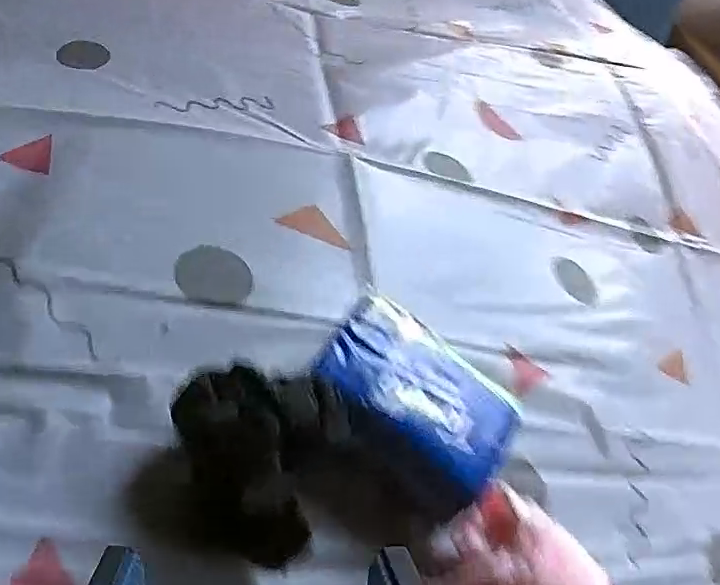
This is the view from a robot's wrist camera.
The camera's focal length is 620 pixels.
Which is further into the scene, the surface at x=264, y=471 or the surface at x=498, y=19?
the surface at x=498, y=19
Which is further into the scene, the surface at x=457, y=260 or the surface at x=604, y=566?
the surface at x=457, y=260
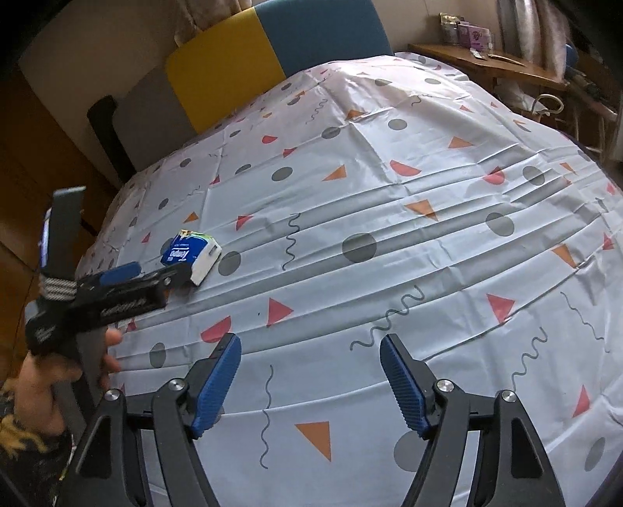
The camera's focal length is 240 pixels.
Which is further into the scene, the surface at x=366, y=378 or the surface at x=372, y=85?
the surface at x=372, y=85
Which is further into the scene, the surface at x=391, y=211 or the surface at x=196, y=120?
the surface at x=196, y=120
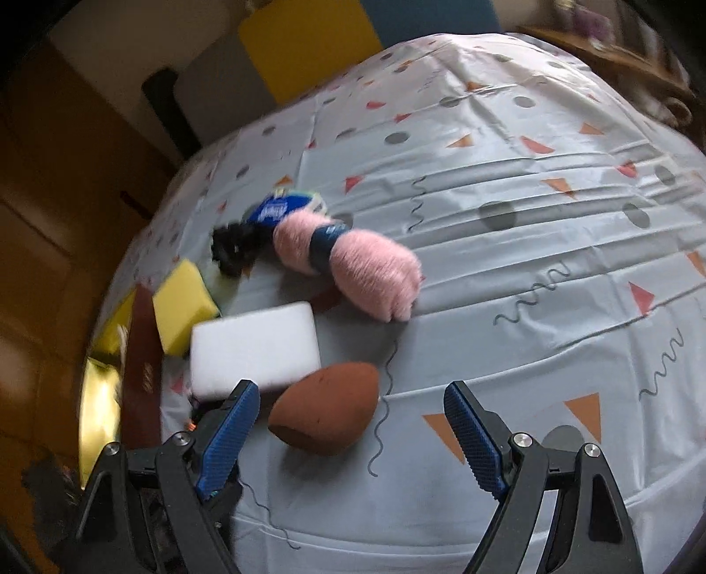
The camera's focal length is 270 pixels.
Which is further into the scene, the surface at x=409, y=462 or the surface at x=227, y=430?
the surface at x=409, y=462
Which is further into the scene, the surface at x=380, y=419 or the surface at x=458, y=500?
the surface at x=380, y=419
